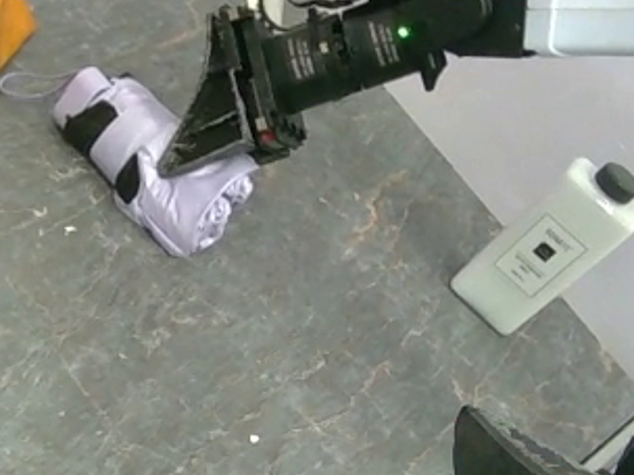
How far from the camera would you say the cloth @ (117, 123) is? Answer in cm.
Somewhere near 61.9 centimeters.
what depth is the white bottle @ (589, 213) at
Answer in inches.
I'd estimate 26.3 inches.
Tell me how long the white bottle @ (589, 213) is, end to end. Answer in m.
Around 0.180 meters, longest side.
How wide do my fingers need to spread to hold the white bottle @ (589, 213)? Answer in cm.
The white bottle @ (589, 213): about 7.1 centimeters.
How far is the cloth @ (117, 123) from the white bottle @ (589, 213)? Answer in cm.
I get 38.8 centimeters.
